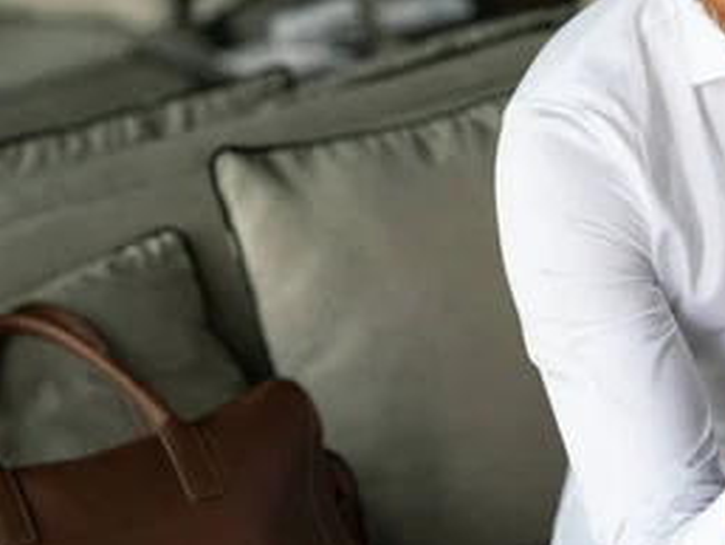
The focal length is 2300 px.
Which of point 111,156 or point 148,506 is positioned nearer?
point 148,506

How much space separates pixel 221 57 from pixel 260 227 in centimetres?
167

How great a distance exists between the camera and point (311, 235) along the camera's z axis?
1.95 m

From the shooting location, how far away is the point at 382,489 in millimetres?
1974

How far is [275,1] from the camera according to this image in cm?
376

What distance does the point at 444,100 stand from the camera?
2.15m

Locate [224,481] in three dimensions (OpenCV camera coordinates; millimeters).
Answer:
(-104, 157, 1748)

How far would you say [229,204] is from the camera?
77.7 inches

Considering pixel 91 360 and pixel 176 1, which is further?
pixel 176 1

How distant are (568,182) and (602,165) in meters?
0.03

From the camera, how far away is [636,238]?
1.58 metres

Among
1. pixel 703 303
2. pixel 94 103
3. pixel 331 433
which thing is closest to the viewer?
pixel 703 303

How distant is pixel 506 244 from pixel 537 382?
0.42 metres

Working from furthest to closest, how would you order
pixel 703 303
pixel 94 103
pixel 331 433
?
1. pixel 94 103
2. pixel 331 433
3. pixel 703 303

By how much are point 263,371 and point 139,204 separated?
0.18 meters

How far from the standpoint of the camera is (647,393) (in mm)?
1517

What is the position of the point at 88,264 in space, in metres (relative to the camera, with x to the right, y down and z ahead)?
(-0.23, -0.01, 1.96)

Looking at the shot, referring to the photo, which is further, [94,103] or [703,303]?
[94,103]

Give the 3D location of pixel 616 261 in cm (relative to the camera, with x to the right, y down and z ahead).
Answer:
(17, -1, 156)

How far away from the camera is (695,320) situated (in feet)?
5.31

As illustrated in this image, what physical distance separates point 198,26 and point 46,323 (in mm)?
1929

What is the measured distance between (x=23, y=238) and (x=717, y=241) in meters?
0.67

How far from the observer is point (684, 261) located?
159cm
